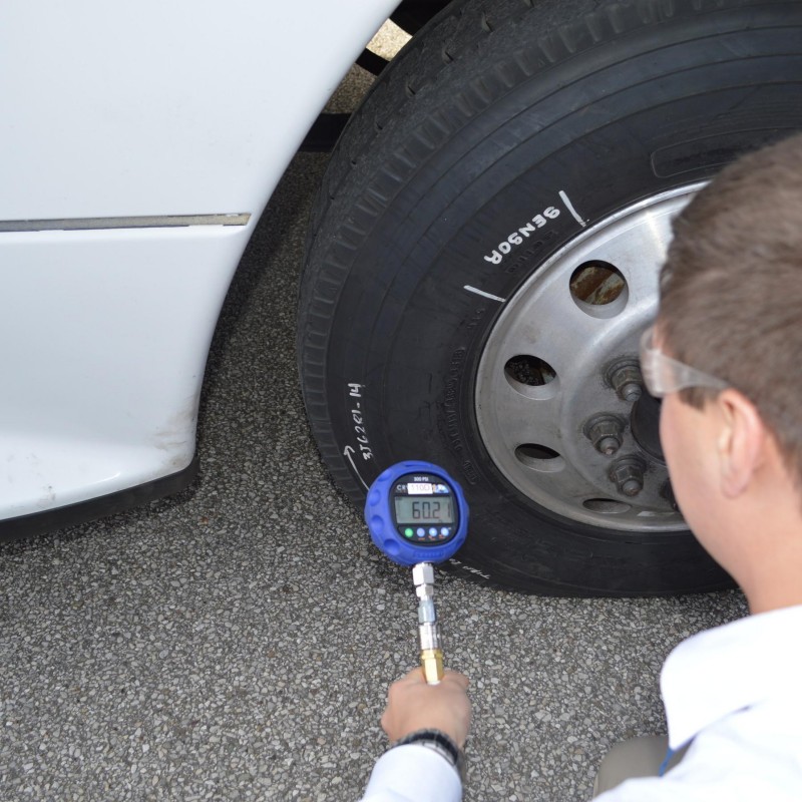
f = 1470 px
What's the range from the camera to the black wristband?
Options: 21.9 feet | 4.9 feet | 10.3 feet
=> 4.9 feet
